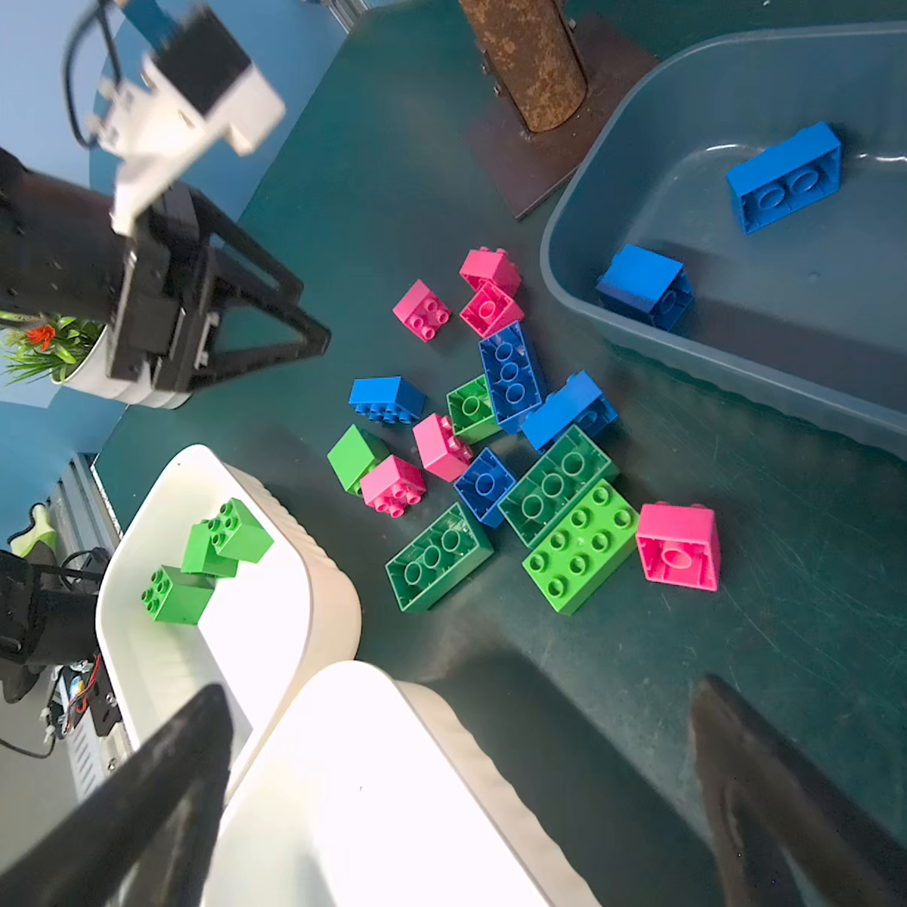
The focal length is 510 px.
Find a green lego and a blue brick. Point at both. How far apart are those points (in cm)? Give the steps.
Green lego: at (447, 549), depth ≈ 31.0 cm
Blue brick: at (795, 174), depth ≈ 26.8 cm
Gap across the image ≈ 26.7 cm
Depth gap = 31.0 − 26.8 = 4.2 cm
Total distance = √(gap across the image² + depth gap²) = √(26.7² + 4.2²) = 27.0 cm
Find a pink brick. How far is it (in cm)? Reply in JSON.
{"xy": [674, 533], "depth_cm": 23.1}
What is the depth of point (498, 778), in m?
0.25
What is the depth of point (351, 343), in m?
0.47
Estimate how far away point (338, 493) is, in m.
0.41
